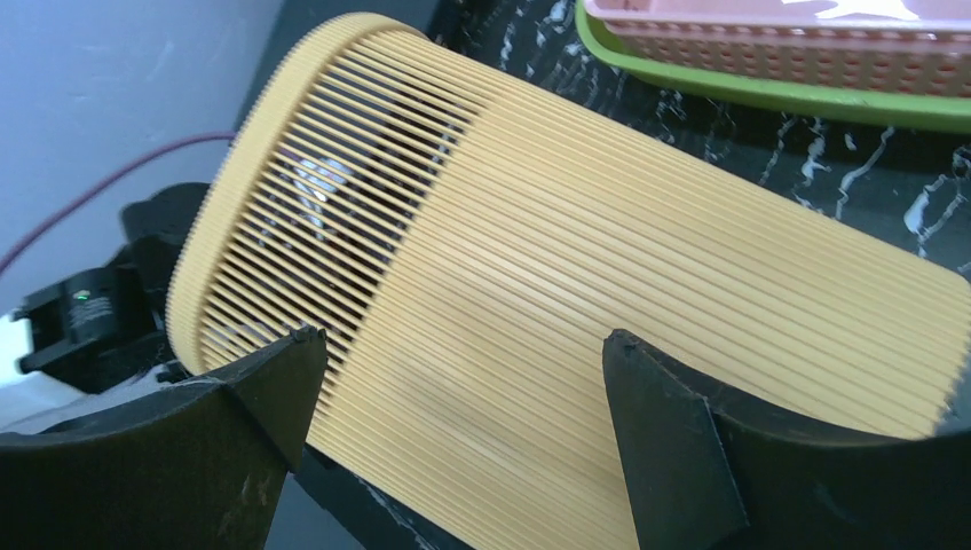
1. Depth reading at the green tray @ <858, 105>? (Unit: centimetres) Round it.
28
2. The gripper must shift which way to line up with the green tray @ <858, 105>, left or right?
right
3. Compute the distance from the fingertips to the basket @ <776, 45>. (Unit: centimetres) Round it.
26
